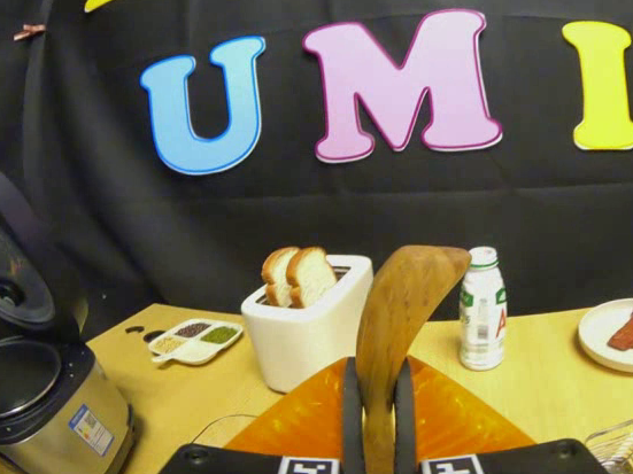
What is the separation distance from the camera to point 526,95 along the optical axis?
0.564 m

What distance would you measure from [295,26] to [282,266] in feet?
1.792

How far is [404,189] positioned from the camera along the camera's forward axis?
26.61 inches

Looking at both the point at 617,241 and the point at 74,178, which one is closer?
the point at 617,241

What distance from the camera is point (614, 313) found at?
46.7 cm

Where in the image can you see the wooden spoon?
[414, 296]

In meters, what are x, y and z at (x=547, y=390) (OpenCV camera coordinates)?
(0.285, 0.242, 0.378)

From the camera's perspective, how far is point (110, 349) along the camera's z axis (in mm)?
622

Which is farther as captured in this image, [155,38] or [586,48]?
[155,38]

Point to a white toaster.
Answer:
(310, 324)

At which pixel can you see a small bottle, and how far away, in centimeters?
(483, 307), 43.4 centimeters

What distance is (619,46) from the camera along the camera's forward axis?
469mm

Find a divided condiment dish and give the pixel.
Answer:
(195, 340)

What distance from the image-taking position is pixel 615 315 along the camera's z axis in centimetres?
46.5

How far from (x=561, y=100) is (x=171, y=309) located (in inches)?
38.23

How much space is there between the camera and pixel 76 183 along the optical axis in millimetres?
854

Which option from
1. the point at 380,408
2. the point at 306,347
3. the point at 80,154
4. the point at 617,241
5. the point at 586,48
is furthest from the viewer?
the point at 80,154

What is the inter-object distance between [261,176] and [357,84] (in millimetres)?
282

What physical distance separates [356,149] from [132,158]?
0.552 metres

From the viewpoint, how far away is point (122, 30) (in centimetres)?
73.8

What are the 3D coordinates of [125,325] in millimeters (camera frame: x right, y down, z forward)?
(-430, 231, 730)

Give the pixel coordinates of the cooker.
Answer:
[33,394]
